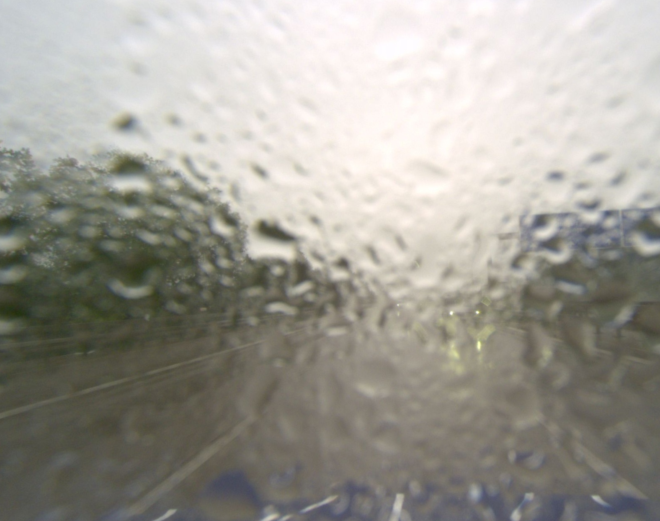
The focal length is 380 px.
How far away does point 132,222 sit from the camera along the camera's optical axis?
33.3m

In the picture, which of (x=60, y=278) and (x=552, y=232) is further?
(x=60, y=278)

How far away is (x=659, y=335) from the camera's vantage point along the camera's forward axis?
810 centimetres

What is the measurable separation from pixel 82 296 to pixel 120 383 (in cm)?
3809

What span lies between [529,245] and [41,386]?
120 ft

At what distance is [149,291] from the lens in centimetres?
3559

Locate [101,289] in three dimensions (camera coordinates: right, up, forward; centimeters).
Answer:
(-2028, -298, 3970)

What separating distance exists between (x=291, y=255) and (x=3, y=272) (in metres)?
43.7

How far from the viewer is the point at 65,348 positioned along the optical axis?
1259 cm

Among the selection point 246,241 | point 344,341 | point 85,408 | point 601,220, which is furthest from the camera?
point 246,241

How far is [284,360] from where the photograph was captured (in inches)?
440

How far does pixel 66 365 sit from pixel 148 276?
24852mm

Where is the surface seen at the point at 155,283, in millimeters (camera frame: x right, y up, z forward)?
(-13455, -2089, 33943)

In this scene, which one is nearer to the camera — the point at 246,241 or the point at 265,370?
the point at 265,370

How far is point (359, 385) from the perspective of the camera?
7147mm

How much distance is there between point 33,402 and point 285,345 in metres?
8.36

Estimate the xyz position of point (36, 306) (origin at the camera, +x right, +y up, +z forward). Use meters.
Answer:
(-25.15, -4.51, 39.16)

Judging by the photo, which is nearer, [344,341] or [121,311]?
[344,341]

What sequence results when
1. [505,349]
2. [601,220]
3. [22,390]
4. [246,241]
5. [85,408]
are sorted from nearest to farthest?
1. [85,408]
2. [22,390]
3. [505,349]
4. [601,220]
5. [246,241]

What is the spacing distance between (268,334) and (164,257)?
18523 millimetres

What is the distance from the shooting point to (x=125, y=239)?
32878 mm

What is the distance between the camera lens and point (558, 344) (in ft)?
37.8

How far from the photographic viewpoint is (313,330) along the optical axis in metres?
22.9
